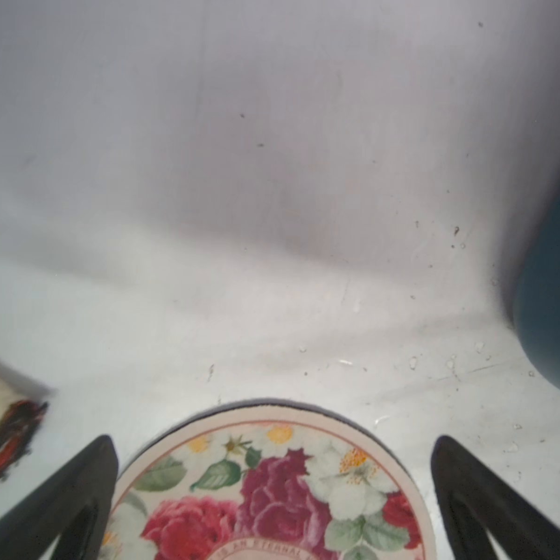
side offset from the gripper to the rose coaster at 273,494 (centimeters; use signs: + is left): 0.4
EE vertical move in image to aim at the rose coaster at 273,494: down
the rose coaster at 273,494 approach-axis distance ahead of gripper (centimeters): 2.9
